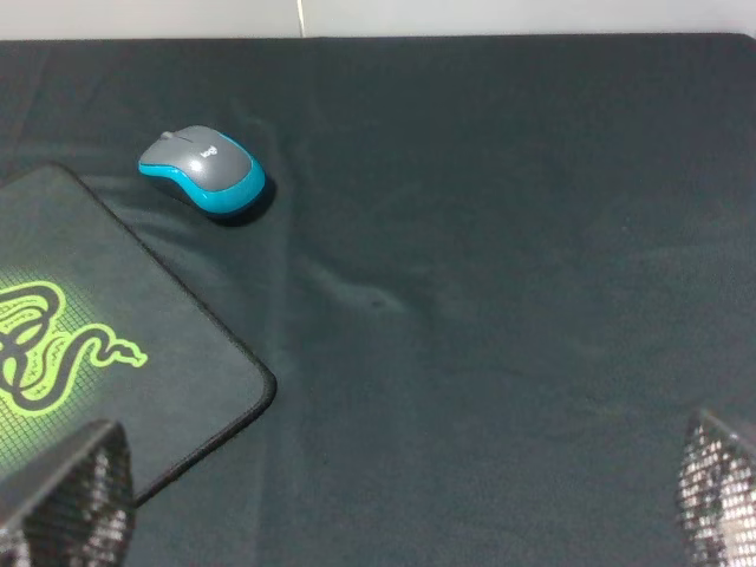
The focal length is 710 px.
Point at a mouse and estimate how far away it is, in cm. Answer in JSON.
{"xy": [210, 174], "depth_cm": 46.4}
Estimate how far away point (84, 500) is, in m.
0.102
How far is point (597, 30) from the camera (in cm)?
61.4
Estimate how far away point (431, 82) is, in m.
0.585
